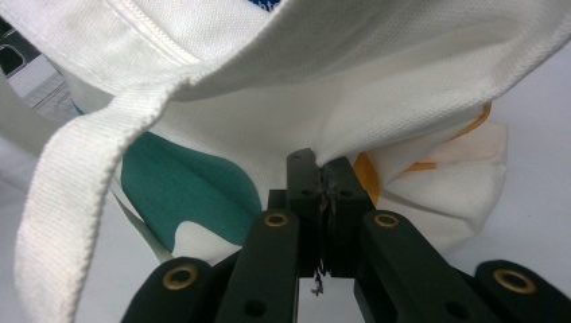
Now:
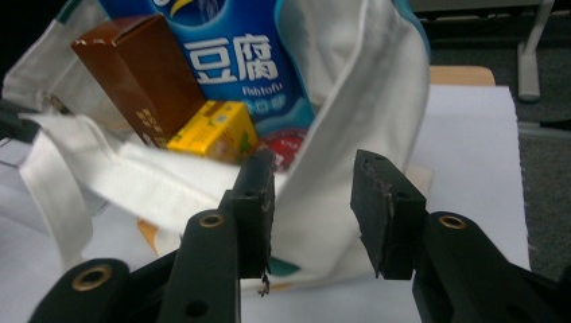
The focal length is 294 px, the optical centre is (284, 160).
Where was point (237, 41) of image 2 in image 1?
out of view
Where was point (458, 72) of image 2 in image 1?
out of view
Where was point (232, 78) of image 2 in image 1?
out of view
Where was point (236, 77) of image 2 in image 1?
out of view
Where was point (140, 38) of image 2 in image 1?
out of view
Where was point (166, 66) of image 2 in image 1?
out of view
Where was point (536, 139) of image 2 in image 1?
out of view
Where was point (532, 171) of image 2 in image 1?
out of view
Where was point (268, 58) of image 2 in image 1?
out of view
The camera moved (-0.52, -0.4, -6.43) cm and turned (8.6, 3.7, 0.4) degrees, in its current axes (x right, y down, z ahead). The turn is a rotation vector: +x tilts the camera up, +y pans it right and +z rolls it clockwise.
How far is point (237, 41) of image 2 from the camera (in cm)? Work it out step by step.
In image 1: out of view, so can't triangulate
Estimated depth ≈ 22.6 cm
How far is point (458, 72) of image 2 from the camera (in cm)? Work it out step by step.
In image 1: out of view, so can't triangulate
Estimated depth ≈ 44.1 cm
